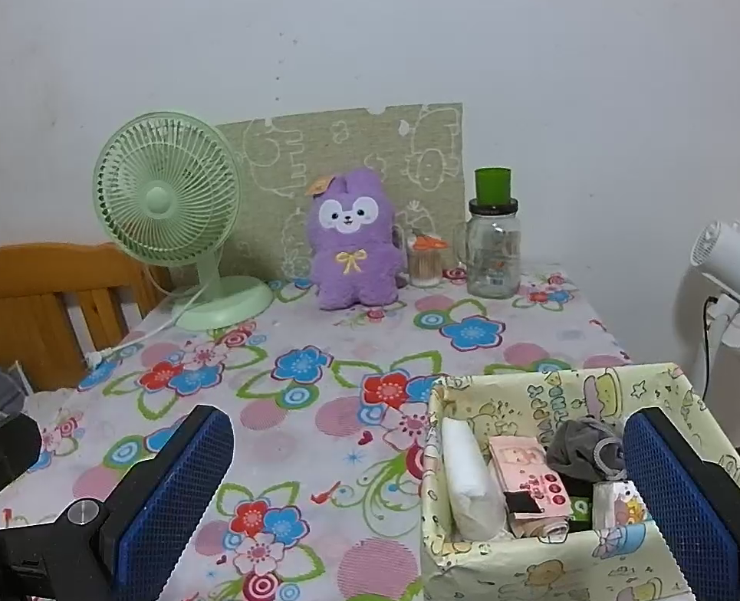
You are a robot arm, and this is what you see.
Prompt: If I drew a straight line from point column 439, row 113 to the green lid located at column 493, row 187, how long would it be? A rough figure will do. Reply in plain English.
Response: The estimated distance from the green lid located at column 493, row 187 to point column 439, row 113 is 183 mm.

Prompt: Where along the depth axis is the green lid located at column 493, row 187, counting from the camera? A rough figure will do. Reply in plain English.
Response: From where the picture was taken, the green lid located at column 493, row 187 is about 626 mm away.

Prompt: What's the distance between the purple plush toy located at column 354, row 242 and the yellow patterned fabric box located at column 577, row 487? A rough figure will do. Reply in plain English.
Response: The distance of the purple plush toy located at column 354, row 242 from the yellow patterned fabric box located at column 577, row 487 is about 484 mm.

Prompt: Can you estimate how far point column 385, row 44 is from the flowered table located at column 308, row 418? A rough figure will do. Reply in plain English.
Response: The flowered table located at column 308, row 418 and point column 385, row 44 sit about 571 mm from each other.

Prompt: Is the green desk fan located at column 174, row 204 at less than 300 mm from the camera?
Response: No.

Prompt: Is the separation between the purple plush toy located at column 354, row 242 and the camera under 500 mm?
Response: No.

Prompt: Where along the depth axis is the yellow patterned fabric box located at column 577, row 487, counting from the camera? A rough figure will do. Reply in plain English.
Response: The distance from the camera to the yellow patterned fabric box located at column 577, row 487 is 287 mm.

